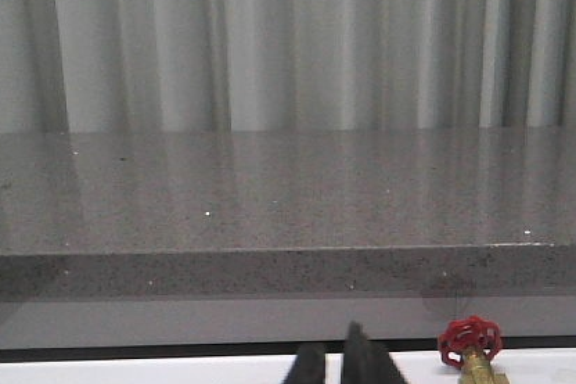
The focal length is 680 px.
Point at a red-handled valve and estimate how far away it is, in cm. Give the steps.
Pixel: (478, 333)
Opposite edges: (439, 349), (499, 332)
Apparent size = sqrt((499 - 439)**2 + (349 - 332)**2) = 62 px
Physical size ~ 4.9 cm
Depth = focal length * physical size / apparent size = 680 * 4.9 / 62 = 53.7 cm
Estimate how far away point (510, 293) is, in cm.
57.5
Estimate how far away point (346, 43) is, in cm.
111.1
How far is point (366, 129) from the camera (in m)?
1.164
